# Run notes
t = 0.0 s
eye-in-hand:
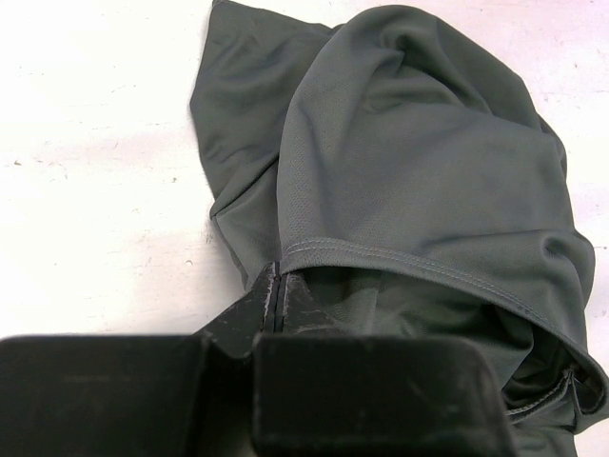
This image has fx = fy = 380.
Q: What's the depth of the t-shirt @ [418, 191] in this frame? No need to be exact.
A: Approximately 23 cm.
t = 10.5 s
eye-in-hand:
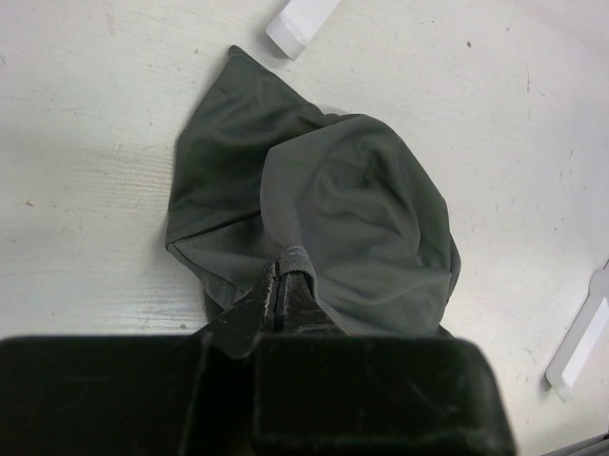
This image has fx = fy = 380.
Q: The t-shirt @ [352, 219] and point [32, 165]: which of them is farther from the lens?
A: It would be the t-shirt @ [352, 219].
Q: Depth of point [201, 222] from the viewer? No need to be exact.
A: Around 25 cm.
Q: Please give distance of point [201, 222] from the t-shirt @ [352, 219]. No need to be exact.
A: About 12 cm, straight-line.
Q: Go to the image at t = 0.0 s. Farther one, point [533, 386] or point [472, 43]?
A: Point [472, 43], I'd say.
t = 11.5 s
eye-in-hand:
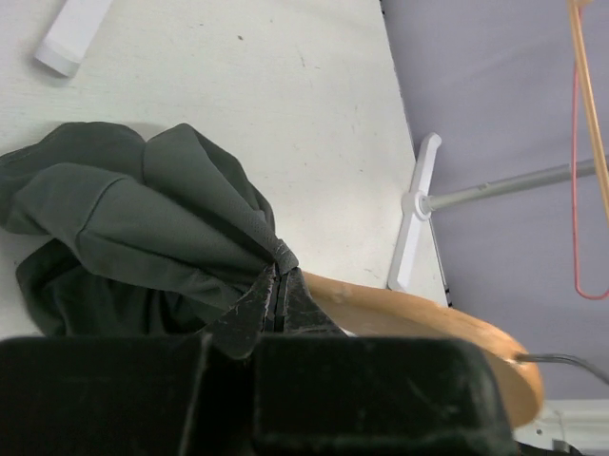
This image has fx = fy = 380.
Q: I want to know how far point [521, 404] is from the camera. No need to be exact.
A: Roughly 15 cm.
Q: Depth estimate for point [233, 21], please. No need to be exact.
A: Estimated at 47 cm.
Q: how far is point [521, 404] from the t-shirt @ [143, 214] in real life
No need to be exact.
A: roughly 23 cm
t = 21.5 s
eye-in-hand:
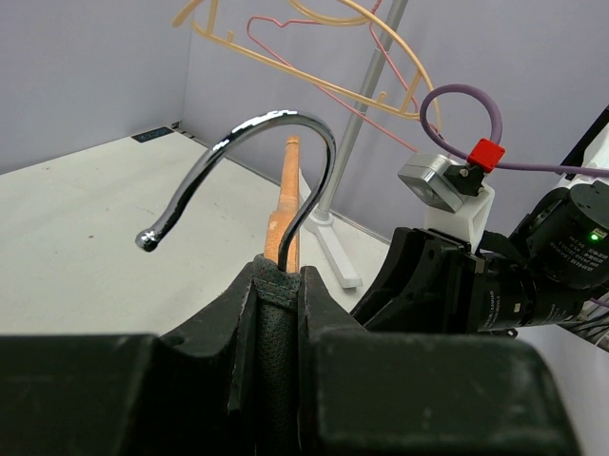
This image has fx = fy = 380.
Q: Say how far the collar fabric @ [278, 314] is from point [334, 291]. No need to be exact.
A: Close to 55 cm.
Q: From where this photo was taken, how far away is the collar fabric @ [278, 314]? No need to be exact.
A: Maybe 11 cm.
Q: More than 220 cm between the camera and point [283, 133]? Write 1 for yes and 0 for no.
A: 0
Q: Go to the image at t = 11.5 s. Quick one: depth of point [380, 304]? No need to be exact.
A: It's about 15 cm away.
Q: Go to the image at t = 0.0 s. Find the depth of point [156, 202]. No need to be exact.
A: Around 24 cm.
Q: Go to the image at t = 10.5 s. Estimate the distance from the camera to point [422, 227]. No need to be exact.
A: Close to 35 cm.
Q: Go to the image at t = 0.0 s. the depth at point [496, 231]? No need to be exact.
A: That's 23 cm.
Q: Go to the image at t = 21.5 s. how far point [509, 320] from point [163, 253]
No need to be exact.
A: That's roughly 50 cm.
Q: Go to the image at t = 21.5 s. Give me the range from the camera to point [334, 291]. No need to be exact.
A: Estimated at 65 cm.
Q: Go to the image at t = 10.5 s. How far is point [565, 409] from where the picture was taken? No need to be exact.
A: I'd estimate 52 cm.
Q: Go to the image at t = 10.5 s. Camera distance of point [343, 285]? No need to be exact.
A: The camera is 29 cm from point [343, 285].
